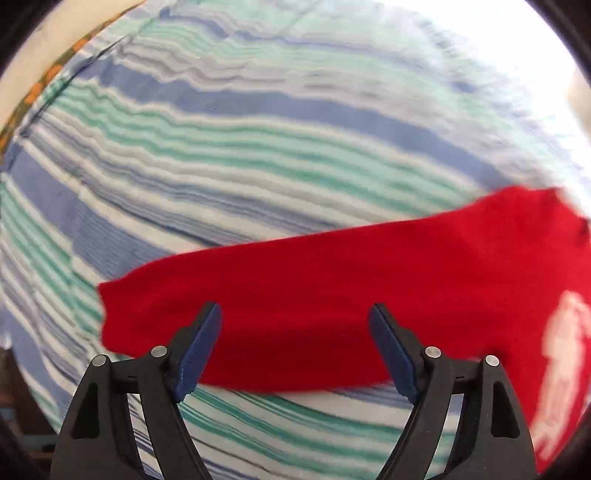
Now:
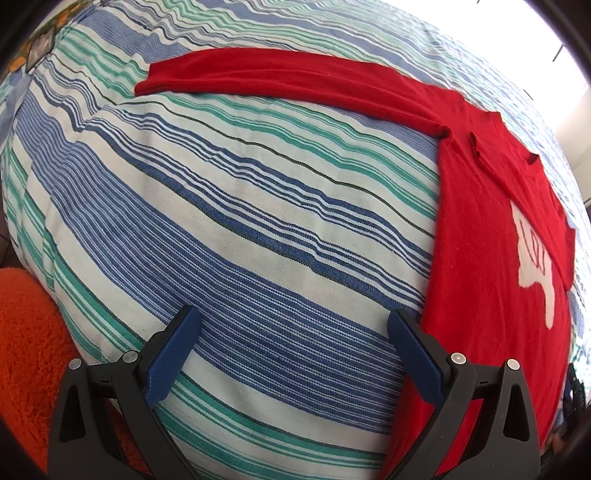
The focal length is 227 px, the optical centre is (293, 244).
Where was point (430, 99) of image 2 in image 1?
[478, 240]
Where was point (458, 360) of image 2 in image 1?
on the gripper
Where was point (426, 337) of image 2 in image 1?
on the gripper
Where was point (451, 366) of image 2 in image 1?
on the gripper
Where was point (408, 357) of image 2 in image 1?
on the gripper
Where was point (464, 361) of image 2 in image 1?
on the gripper
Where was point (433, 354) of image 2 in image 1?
on the gripper
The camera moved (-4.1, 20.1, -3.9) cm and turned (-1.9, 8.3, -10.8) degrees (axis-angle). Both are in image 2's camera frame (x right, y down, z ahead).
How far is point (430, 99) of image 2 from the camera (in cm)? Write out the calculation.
In image 1: (478, 240)
Lens distortion: too large to triangulate
Depth by eye ≈ 20.2 cm
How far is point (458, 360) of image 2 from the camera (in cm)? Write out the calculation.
In image 1: it moves with the camera, so can't triangulate
Depth by eye ≈ 5.9 cm
